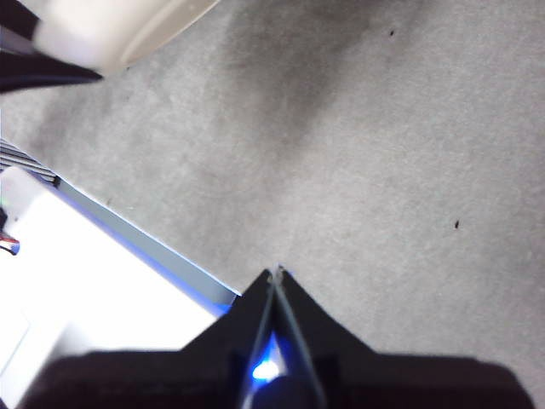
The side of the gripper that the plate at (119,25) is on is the left.
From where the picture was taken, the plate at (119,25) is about 19 cm away.
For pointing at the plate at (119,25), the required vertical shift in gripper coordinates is up.
